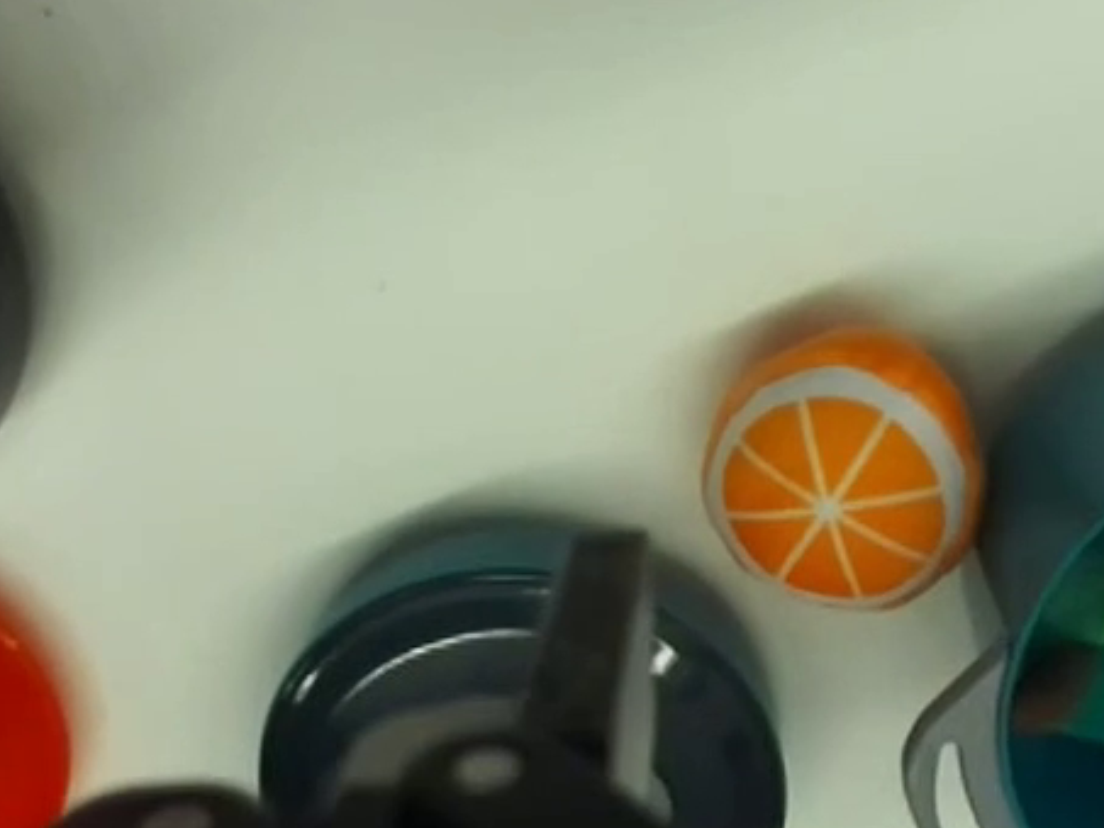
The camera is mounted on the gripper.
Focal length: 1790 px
> Bucketing x into two bins where bin 0 is the left half, which does the orange-slice toy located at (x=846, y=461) fall in, column 1 or column 0?
Column 1.
> Would the orange-slice toy get closer to the centre if the camera's view shifted right?
Yes.
